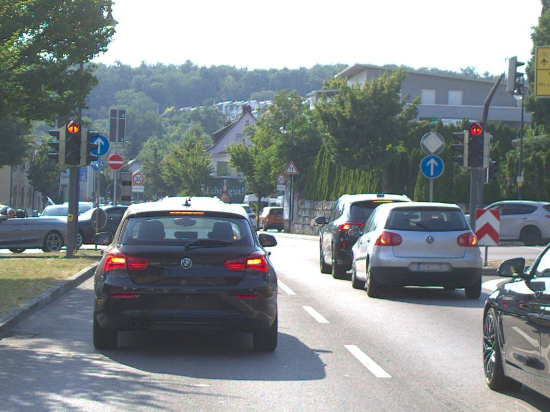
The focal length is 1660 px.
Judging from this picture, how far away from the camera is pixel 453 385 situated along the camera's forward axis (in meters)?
13.6

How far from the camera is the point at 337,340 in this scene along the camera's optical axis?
693 inches

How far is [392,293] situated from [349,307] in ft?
8.81

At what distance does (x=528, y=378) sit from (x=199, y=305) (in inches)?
134

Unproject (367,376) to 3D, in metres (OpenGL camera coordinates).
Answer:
(0.78, -1.43, -14.00)

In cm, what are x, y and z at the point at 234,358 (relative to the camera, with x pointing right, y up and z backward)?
(-37, -140, -1533)

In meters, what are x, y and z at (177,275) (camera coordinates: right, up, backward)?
(-0.89, -0.63, -15.27)

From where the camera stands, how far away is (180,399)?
40.3ft

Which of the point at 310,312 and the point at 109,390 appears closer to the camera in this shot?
the point at 109,390

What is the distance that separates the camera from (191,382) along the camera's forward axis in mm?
13389

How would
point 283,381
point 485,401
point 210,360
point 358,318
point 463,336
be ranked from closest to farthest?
point 485,401 → point 283,381 → point 210,360 → point 463,336 → point 358,318

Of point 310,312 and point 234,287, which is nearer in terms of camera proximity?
point 234,287

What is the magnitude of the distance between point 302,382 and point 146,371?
4.58ft

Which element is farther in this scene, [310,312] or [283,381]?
[310,312]

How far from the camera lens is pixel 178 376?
1373 centimetres

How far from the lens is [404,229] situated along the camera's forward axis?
25169 millimetres

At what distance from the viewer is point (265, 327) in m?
15.4

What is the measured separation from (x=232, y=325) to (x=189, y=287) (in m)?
0.53

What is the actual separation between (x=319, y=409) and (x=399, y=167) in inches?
2541

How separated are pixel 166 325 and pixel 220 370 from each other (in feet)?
2.34

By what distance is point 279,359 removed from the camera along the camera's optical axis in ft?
50.7

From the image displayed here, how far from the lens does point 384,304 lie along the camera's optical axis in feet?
77.9

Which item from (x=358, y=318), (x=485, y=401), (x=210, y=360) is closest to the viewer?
(x=485, y=401)
